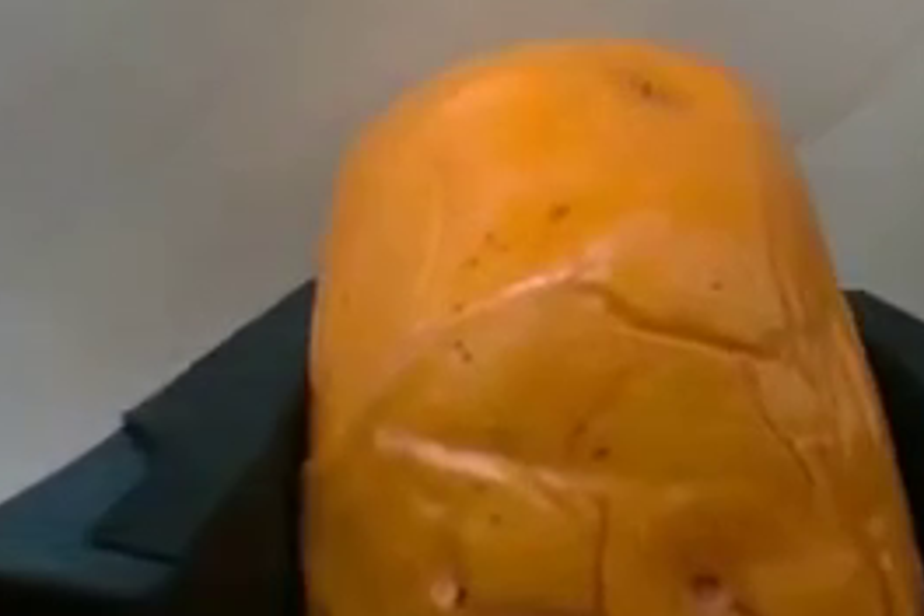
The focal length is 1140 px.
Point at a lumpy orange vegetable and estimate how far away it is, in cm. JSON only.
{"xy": [621, 593], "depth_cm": 6.7}
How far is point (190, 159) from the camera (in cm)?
11.6
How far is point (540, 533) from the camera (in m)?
0.07
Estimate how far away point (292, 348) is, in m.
0.09
